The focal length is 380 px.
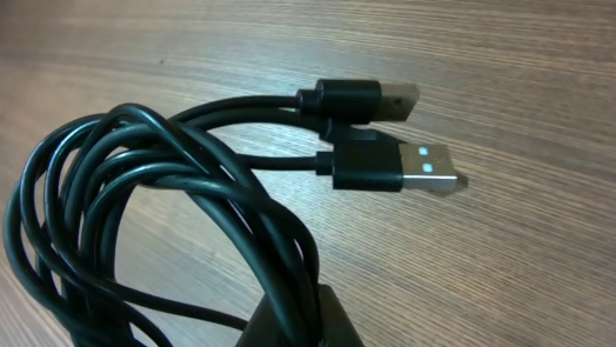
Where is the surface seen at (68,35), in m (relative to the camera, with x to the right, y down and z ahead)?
(-0.329, -0.189, 0.511)

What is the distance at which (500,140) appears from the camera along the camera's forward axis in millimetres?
232

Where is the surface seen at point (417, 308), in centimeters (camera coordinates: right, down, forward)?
(6.6, 8.2, 23.3)

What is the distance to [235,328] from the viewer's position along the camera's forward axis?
0.906ft

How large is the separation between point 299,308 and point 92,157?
62mm

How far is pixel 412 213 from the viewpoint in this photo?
24.7 centimetres

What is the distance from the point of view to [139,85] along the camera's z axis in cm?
41.0

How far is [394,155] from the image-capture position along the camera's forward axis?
9.1 cm

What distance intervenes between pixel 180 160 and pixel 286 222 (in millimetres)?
29

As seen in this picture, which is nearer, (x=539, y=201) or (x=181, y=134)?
(x=181, y=134)

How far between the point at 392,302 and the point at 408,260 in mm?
28

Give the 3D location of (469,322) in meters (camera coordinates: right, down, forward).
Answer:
(0.092, 0.085, 0.219)

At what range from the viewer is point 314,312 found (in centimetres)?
8.0

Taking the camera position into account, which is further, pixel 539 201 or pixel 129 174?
pixel 539 201

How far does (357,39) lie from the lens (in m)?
0.29

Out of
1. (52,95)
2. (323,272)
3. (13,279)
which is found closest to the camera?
(323,272)

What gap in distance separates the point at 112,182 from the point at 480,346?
210 millimetres

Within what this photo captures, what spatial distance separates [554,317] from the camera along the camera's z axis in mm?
202

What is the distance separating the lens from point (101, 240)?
9.8 cm

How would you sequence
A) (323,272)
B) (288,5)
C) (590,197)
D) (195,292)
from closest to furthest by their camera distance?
(590,197)
(323,272)
(195,292)
(288,5)

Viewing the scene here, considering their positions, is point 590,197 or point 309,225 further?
point 309,225

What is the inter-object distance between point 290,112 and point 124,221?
0.33m

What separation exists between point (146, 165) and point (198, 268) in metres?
0.25
